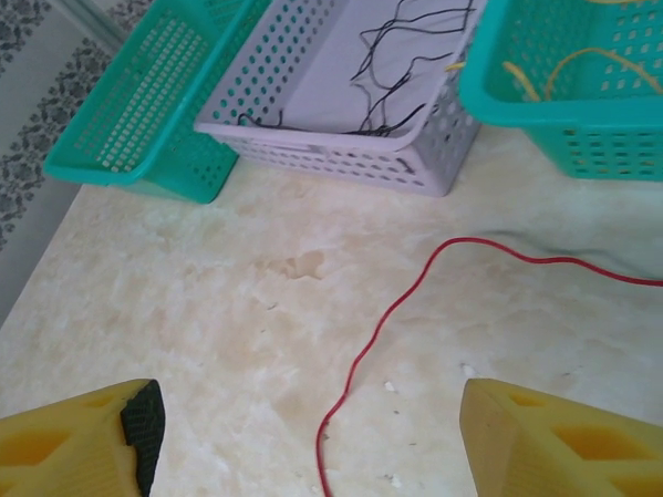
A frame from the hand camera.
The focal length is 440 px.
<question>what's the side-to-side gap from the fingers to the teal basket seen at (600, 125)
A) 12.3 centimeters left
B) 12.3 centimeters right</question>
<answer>B)</answer>
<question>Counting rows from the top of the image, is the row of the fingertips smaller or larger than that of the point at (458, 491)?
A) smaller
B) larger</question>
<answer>A)</answer>
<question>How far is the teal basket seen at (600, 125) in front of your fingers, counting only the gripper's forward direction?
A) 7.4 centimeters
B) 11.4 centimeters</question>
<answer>B)</answer>
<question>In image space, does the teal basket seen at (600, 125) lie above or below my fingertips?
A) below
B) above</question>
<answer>B)</answer>
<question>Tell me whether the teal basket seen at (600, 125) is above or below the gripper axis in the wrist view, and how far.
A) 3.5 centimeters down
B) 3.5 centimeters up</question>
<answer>B)</answer>
